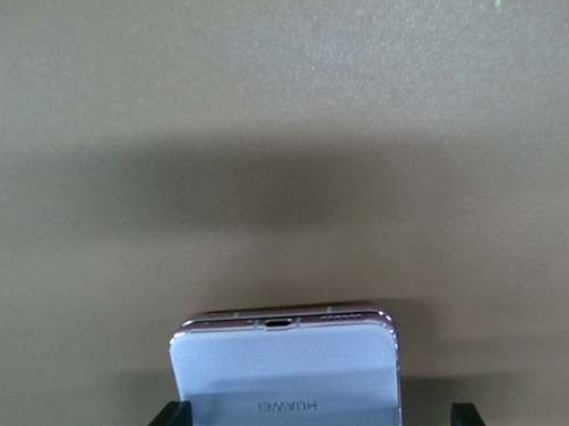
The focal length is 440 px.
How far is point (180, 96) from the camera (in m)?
0.133
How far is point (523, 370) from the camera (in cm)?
16.1
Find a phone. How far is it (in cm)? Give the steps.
Pixel: (292, 389)
Endpoints: (194, 418), (399, 407)
Apparent size = sqrt((399 - 194)**2 + (418 - 407)**2) = 205 px
Physical size ~ 7.0 cm
Depth = focal length * physical size / apparent size = 440 * 7.0 / 205 = 15.0 cm
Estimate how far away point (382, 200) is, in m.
0.143
